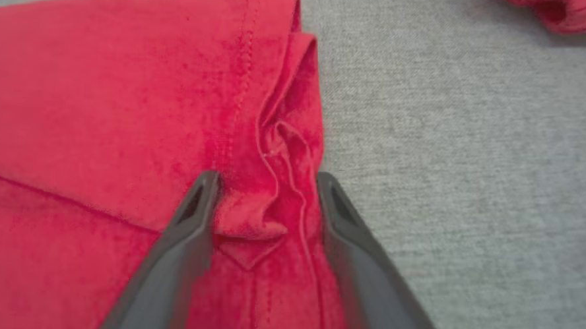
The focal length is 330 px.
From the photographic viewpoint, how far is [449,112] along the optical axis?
0.118 m

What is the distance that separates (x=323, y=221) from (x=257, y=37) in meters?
0.066

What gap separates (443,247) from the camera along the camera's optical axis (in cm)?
9.8

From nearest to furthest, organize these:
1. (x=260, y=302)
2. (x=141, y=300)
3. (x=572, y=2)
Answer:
(x=141, y=300) → (x=260, y=302) → (x=572, y=2)

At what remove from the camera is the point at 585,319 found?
3.68 inches

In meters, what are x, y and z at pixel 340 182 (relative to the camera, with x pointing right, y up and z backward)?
(0.014, -0.006, -0.104)

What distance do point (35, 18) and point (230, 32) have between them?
0.077 metres

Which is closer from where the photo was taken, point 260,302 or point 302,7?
point 260,302

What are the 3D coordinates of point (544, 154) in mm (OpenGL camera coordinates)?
(82, 3, -114)

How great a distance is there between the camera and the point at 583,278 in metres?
0.098

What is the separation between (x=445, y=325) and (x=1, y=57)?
16.4 cm

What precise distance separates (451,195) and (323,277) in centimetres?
4.8

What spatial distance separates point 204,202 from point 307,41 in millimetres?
66

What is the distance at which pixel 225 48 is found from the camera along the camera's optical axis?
0.361 feet

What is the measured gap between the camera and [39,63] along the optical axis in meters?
0.104

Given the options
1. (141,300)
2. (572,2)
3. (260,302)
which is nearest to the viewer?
(141,300)

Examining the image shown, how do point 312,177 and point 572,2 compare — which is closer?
point 312,177

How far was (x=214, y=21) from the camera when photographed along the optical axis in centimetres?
11.3

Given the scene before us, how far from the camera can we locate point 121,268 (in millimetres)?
87

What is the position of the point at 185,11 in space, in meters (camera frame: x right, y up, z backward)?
(-0.039, 0.056, -0.115)

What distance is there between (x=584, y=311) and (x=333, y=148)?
0.080 meters

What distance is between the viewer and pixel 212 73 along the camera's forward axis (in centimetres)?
10.8

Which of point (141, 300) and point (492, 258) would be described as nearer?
point (141, 300)
